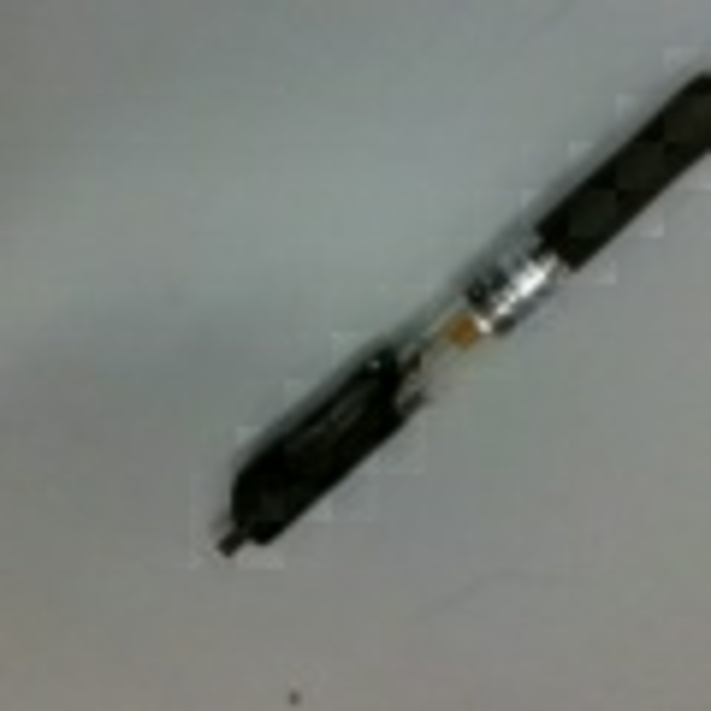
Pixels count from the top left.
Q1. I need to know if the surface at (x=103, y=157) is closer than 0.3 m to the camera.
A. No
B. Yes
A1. B

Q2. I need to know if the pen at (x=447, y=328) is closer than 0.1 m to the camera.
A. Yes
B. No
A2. B

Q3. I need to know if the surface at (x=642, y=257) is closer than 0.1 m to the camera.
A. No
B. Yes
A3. A

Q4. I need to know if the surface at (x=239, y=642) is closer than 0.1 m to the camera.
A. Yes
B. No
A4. B

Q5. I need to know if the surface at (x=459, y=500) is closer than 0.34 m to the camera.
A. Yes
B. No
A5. A

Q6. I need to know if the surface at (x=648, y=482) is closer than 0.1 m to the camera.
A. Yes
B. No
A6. B

